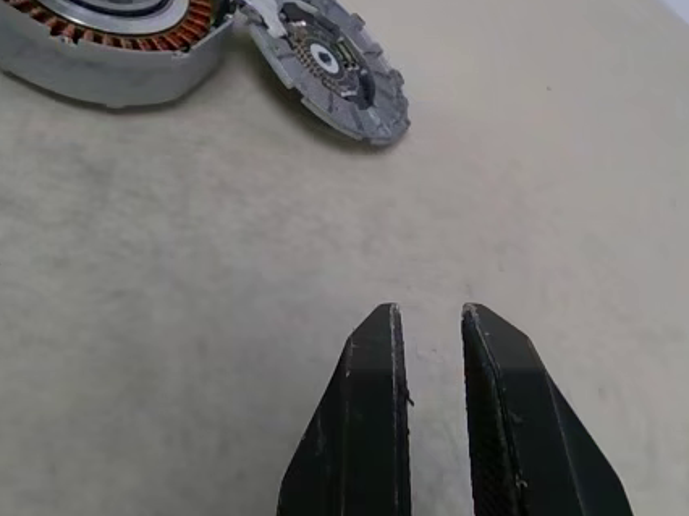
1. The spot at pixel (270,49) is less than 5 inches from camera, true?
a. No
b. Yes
a. No
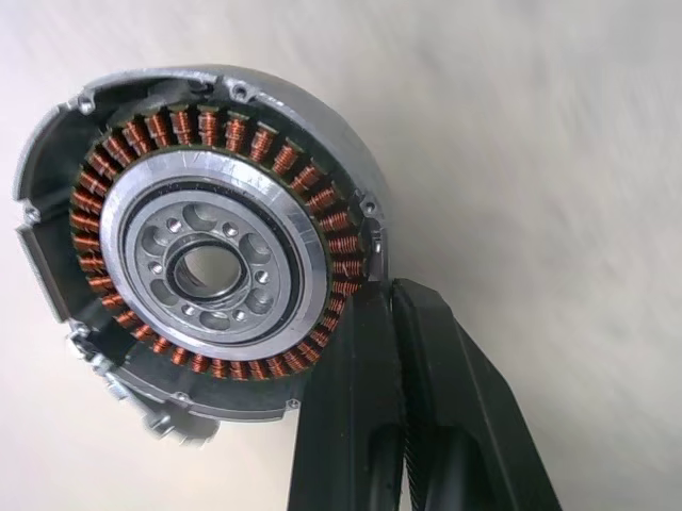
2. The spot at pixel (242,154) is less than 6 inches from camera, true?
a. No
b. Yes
b. Yes
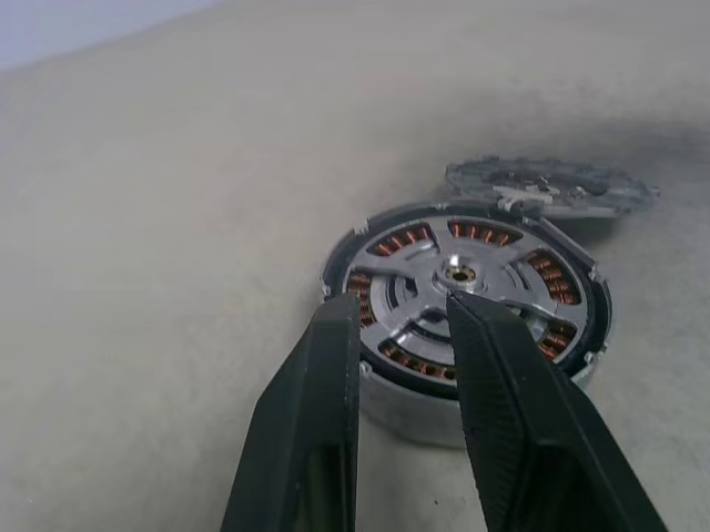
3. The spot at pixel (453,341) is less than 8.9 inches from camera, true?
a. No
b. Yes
b. Yes
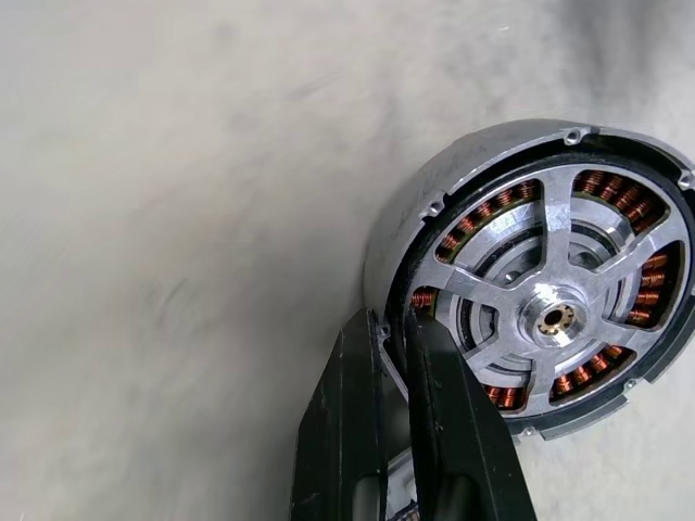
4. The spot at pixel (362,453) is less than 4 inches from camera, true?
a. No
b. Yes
b. Yes
